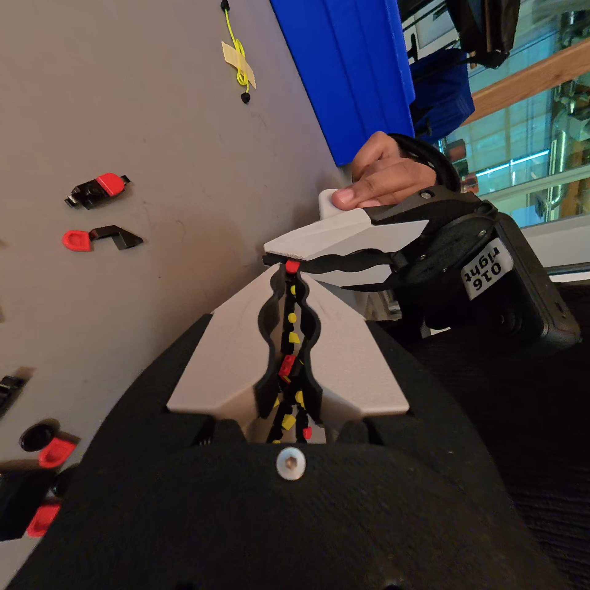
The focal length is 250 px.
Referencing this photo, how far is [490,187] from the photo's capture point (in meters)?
4.633

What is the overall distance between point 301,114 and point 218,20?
0.115 meters

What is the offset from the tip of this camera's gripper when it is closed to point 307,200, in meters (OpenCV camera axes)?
(0.013, -0.087, 0.113)

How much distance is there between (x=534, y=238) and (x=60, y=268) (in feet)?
11.391

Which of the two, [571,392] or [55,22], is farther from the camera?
[571,392]

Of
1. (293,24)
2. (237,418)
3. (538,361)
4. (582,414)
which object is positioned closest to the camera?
(237,418)

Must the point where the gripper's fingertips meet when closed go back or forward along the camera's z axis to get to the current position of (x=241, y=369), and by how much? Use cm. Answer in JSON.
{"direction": "back", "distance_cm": 7.8}

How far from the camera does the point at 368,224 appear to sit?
144mm

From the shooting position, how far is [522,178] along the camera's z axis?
438.0cm

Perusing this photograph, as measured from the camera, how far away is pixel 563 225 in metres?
2.366

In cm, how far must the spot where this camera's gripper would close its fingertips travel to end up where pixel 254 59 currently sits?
21.0

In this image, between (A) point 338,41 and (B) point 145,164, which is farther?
(A) point 338,41

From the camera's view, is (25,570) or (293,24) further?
(293,24)

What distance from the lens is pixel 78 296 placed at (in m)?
0.097

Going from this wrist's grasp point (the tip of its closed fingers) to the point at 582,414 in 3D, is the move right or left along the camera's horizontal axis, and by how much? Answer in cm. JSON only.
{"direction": "right", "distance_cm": 22.8}

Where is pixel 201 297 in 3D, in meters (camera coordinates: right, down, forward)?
(-0.054, 0.002, 0.143)

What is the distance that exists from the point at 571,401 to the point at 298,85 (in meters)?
0.407

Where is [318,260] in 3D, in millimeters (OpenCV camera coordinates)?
(16, -24, 169)

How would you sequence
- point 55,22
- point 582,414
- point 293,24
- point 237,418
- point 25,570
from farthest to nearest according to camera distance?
1. point 293,24
2. point 582,414
3. point 55,22
4. point 237,418
5. point 25,570

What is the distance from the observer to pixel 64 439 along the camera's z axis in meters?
0.088

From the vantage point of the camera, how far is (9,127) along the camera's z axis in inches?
3.46

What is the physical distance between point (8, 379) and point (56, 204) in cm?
6.4

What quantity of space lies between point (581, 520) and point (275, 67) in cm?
44.4

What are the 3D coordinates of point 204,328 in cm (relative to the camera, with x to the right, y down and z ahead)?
(-3.3, 1.2, 9.0)

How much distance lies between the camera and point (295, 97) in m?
0.277

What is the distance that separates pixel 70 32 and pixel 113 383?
152 millimetres

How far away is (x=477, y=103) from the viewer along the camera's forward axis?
206.0 cm
